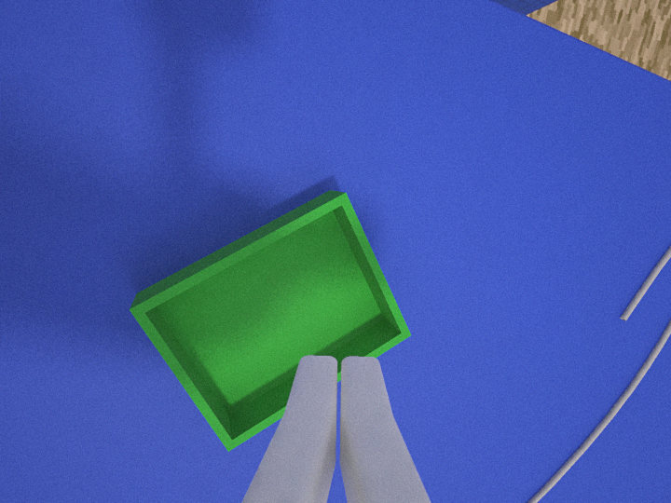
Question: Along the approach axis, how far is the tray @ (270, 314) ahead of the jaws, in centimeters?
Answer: About 6.9 cm, forward only.

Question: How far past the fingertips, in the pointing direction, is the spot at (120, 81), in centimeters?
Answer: 8.4 cm or so.

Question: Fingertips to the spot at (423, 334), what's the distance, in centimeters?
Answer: Roughly 11.5 cm.

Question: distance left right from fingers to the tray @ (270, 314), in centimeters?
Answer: My estimate is 3.1 cm left.

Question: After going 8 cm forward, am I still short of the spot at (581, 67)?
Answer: yes

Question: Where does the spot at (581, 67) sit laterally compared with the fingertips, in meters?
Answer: Approximately 0.124 m right.

